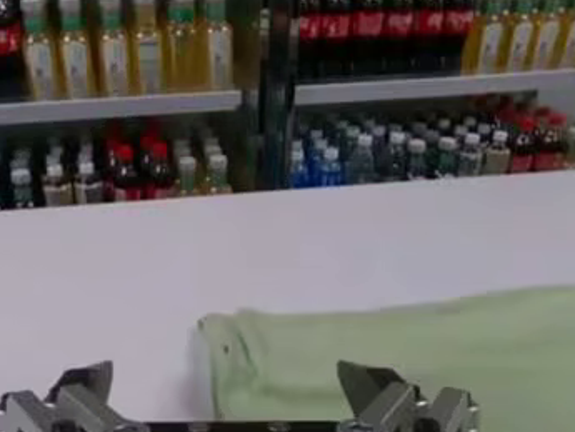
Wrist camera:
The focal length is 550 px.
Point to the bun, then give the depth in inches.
This image doesn't seem to have a bun in it.
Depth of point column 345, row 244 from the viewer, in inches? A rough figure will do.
About 17 inches from the camera.
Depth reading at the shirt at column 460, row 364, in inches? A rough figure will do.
12 inches or so.
